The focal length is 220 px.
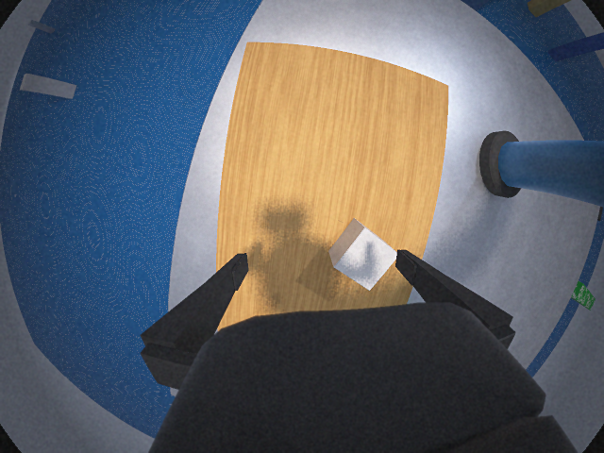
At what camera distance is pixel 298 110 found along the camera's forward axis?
20.8 cm

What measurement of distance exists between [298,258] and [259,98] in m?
0.18

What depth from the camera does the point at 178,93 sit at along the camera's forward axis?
2.985 feet

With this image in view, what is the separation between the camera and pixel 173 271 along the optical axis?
0.833ft

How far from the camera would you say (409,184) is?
0.737ft

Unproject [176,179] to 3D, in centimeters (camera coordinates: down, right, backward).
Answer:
(-24.1, -65.1, -101.8)

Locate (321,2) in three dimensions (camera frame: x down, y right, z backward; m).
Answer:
(-0.271, 0.023, -0.174)

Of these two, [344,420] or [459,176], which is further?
[459,176]

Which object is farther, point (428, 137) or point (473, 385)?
point (428, 137)

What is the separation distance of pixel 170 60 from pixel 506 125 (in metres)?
1.44

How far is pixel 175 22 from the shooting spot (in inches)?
30.89

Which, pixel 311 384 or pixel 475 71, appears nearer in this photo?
pixel 311 384

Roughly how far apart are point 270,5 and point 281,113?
0.516ft

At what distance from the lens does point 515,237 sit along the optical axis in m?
0.24

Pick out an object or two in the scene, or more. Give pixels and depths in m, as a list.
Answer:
- cube (361,255): 0.196 m

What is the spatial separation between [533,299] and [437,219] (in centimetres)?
36.6

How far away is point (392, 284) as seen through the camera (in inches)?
9.94

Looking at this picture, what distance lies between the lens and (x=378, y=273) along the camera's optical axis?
200mm
